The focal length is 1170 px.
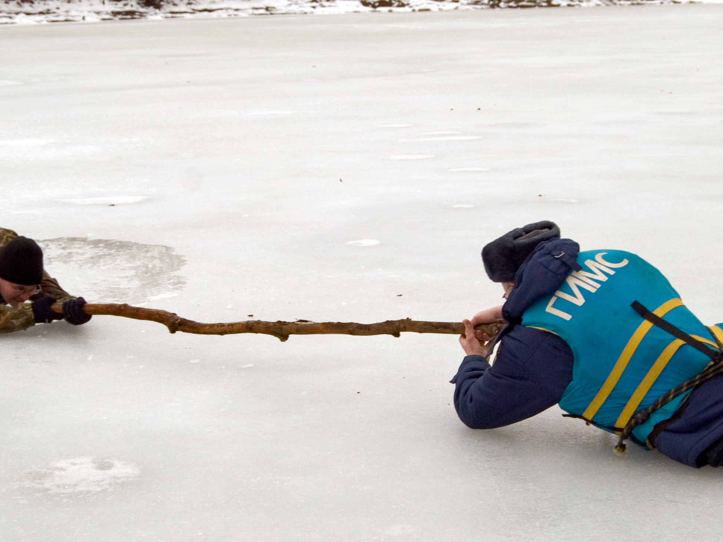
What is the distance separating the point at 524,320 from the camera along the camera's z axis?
2733 mm

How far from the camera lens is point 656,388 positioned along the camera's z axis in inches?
104

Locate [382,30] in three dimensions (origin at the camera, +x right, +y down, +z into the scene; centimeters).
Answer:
(41, -459, 2257)

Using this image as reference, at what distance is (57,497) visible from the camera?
8.56 ft

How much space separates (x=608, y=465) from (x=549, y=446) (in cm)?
18

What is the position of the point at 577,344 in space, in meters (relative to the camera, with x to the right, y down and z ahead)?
(0.49, 0.17, 2.64)

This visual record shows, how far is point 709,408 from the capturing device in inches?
103

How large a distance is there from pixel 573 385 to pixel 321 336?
128cm

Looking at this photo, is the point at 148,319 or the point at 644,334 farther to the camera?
the point at 148,319

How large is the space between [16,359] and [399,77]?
9.19 m

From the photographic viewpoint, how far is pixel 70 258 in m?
4.82

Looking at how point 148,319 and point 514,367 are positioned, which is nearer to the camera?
point 514,367

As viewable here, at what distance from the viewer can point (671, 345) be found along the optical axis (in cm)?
260

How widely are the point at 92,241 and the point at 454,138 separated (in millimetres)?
3421

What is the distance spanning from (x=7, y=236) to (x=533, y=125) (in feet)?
17.0

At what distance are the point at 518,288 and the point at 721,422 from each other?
54cm

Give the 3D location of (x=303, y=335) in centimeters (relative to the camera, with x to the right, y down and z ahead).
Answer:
(-19, 21, 380)

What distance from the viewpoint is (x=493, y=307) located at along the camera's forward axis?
10.8 feet

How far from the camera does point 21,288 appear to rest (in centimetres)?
385

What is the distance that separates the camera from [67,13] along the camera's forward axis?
3184 cm
